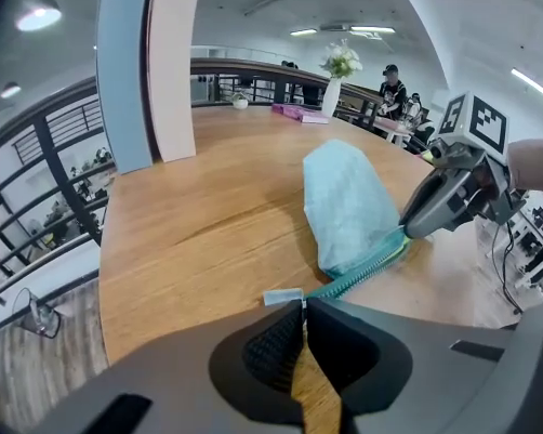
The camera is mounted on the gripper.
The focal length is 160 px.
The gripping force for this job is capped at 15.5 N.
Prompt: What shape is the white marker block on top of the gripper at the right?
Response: It is shaped like a cube.

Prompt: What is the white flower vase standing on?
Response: The wooden table

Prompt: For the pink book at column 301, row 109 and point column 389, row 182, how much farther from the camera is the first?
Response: About 33.3 cm further away.

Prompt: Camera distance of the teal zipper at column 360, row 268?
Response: Roughly 12.8 cm.

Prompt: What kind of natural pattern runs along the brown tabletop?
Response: Woodgrain

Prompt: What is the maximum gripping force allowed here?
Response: The gripping force is capped at 15.5 N.

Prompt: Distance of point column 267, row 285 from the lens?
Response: Point column 267, row 285 sits about 12.7 cm away.

